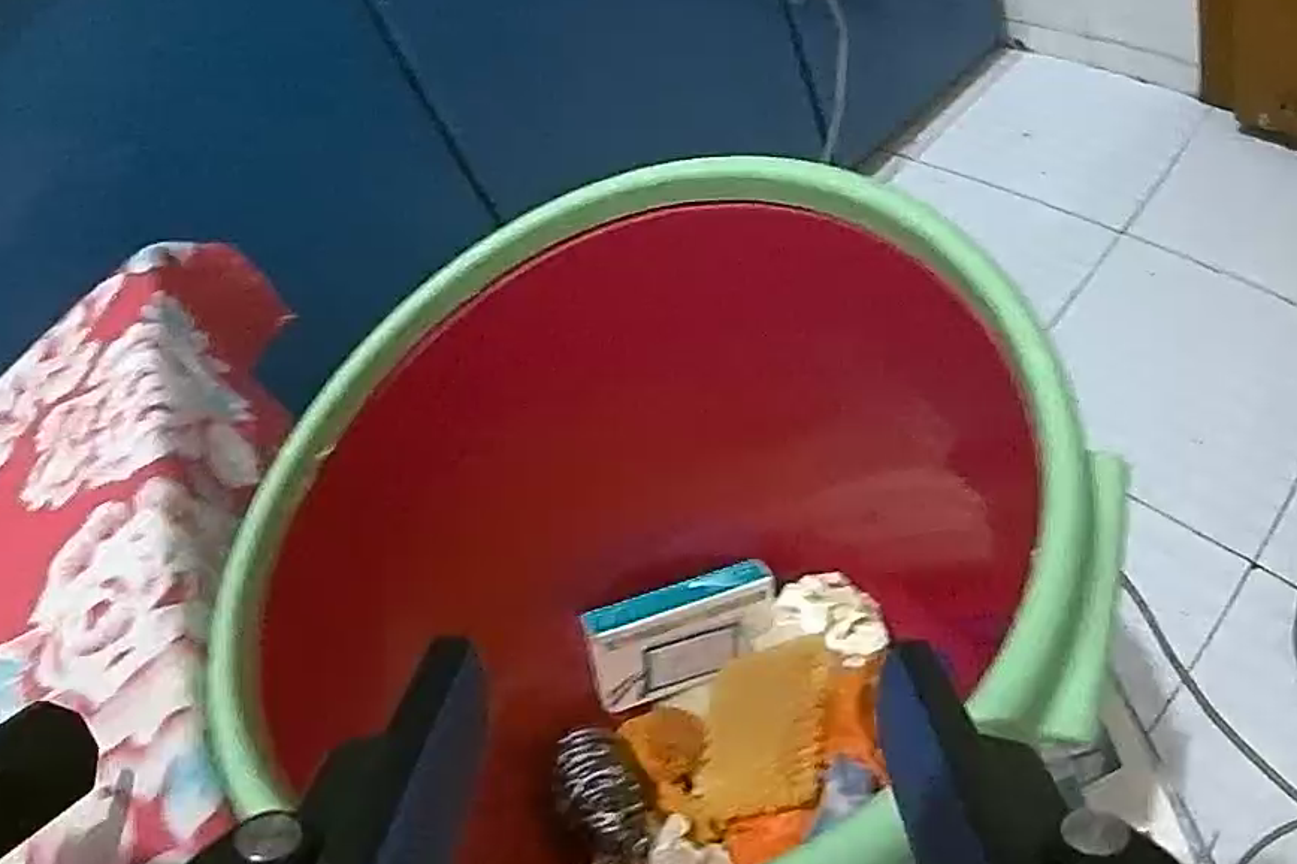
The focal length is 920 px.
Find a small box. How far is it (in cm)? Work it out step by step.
Position in the image: (674, 637)
Opposite edges: (591, 668), (771, 608)
Size in the image = √((771 − 591)² + (668 − 608)²) = 190 px
Physical size ≈ 9.0 cm
Depth = focal length × physical size ÷ size in the image = 920 × 9.0 ÷ 190 = 43.6 cm
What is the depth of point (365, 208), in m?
0.69
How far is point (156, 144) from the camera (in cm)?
55.3
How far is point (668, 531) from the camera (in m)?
0.41
